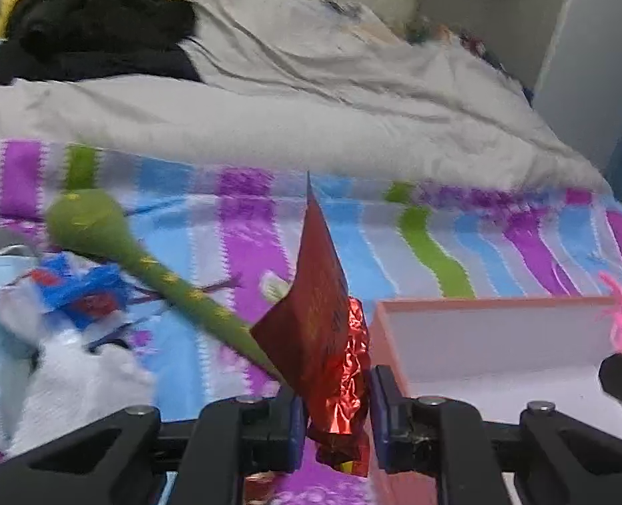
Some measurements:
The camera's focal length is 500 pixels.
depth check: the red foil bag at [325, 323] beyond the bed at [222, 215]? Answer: No.
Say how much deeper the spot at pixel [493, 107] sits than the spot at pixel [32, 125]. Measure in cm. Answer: 45.9 cm.
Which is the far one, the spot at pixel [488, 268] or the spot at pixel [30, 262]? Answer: The spot at pixel [488, 268].
